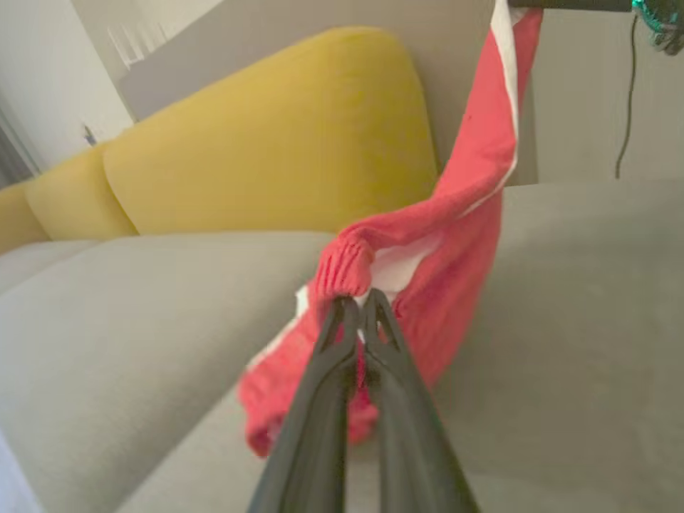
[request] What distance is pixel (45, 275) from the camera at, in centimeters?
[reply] About 103.2 cm from the camera.
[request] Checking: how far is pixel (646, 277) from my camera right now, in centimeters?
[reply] It's about 26.5 cm away.
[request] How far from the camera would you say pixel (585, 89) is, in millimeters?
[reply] The camera is 824 mm from pixel (585, 89).
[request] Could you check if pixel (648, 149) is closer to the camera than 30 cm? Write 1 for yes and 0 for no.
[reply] 0
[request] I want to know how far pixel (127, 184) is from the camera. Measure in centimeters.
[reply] That's 121.3 cm.
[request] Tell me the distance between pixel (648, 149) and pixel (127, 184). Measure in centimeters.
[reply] That's roughly 153.3 cm.
